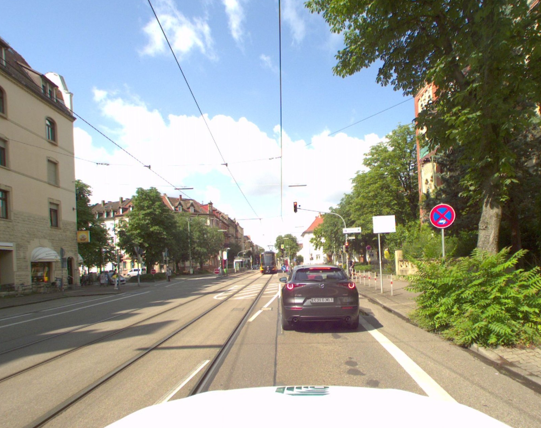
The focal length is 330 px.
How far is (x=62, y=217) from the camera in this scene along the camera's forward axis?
29.7 meters

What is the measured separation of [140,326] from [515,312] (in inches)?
341

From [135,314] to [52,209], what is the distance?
72.5 feet

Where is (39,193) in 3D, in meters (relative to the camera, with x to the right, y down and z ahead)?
(-17.56, -1.31, 27.42)

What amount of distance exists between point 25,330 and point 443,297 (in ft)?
37.0

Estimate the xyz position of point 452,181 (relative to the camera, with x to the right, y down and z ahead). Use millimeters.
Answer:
(6193, -1079, 10877)

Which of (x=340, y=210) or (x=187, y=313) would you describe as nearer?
(x=187, y=313)

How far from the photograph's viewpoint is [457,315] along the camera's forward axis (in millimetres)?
6137

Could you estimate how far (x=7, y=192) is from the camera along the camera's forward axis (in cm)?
2445

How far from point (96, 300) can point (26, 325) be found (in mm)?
10329

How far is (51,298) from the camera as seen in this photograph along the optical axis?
21052mm

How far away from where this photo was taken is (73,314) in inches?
529

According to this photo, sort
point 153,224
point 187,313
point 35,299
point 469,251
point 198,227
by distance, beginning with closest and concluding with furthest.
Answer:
point 469,251, point 187,313, point 35,299, point 153,224, point 198,227

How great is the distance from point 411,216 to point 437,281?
2974 cm

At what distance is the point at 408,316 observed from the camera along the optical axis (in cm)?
852

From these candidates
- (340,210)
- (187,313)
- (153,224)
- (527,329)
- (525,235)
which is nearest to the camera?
(527,329)

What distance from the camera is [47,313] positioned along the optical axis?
48.3 feet

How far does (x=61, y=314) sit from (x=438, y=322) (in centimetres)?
1397

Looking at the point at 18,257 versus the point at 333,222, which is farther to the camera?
the point at 333,222

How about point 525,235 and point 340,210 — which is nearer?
point 525,235

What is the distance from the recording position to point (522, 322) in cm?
522

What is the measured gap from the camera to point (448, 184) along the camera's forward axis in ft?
38.7

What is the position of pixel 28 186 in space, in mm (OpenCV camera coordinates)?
(-17604, -1797, 26390)
